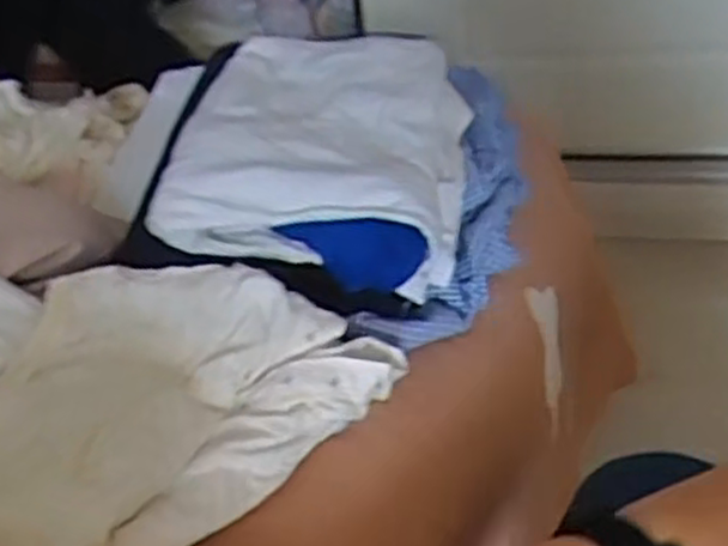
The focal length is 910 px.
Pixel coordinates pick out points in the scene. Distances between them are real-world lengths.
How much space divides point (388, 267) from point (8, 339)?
0.216m

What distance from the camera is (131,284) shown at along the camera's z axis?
51.1 cm

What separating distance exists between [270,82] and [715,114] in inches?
38.59

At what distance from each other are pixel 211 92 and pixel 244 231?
5.87 inches

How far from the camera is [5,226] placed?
1.807ft

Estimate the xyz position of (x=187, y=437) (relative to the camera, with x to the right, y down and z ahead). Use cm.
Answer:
(-8.5, 7.9, 43.1)

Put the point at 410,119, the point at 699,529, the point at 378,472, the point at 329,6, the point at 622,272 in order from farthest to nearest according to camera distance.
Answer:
the point at 329,6 > the point at 622,272 > the point at 410,119 > the point at 378,472 > the point at 699,529

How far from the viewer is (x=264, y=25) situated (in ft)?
5.337

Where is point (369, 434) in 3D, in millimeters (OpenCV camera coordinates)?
(3, 83, 464)

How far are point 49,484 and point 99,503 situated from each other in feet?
0.083

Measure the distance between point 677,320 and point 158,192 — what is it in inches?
45.12

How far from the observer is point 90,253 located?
552mm

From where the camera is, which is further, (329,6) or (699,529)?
(329,6)

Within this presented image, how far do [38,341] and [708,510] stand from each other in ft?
1.156

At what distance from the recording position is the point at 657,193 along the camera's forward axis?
4.710ft

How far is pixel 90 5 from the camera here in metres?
1.181

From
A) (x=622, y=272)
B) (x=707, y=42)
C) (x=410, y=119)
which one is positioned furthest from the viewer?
(x=622, y=272)

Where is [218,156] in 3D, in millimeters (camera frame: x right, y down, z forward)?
(-88, -70, 547)

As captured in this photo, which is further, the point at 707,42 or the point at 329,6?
the point at 329,6

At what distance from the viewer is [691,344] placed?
1.509 metres

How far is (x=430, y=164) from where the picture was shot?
57.8cm

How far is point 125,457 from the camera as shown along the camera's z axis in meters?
0.411
